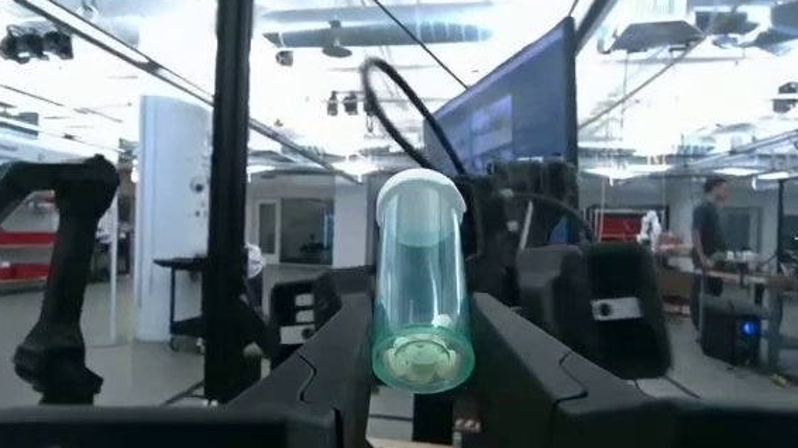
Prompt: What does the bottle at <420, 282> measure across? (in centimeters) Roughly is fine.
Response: 2 centimeters.

